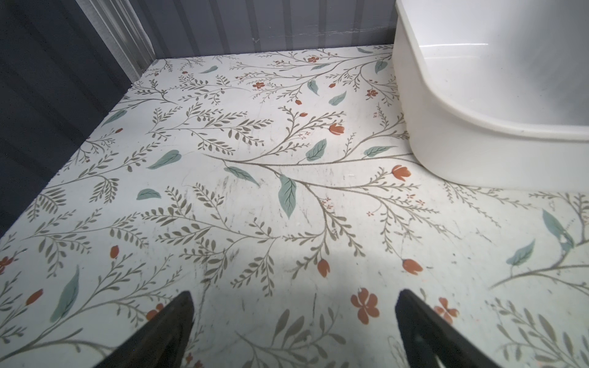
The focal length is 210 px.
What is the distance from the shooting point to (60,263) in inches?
6.01

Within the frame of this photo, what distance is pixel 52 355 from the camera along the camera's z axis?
12.1cm

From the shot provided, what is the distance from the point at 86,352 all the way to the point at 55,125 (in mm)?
271

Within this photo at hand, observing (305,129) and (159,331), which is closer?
(159,331)

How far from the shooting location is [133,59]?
1.156 ft

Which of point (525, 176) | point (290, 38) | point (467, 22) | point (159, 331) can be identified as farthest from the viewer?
point (290, 38)

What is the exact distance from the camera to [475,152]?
0.13m

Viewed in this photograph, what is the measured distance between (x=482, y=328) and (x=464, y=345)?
3.02 inches

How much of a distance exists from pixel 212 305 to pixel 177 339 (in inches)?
1.94

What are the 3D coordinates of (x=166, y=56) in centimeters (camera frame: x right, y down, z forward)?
(-23.9, -22.2, 38.4)

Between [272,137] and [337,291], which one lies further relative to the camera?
[272,137]

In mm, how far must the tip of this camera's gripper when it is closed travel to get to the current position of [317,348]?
41

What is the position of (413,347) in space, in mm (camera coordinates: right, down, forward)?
(48, 61, 83)

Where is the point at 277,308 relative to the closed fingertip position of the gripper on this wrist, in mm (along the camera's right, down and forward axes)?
(-10, 20, 32)

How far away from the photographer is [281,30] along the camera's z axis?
34.6 centimetres

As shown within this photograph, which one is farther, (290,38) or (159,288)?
(290,38)

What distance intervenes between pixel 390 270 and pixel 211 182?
0.512 feet

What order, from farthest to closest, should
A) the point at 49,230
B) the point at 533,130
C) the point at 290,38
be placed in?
1. the point at 290,38
2. the point at 49,230
3. the point at 533,130

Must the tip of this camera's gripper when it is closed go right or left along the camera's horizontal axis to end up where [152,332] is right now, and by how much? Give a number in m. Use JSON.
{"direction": "left", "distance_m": 0.047}

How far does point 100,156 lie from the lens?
21.6cm

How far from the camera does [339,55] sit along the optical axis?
30.2 cm

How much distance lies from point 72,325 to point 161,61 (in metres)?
0.35

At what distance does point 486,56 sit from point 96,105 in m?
0.53

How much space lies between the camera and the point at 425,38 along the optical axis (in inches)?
10.55

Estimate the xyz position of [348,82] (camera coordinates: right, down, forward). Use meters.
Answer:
(0.067, -0.119, 0.259)

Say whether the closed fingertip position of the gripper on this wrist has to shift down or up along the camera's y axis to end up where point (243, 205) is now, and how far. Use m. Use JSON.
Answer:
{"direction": "up", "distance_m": 0.035}

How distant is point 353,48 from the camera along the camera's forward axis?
0.31 metres
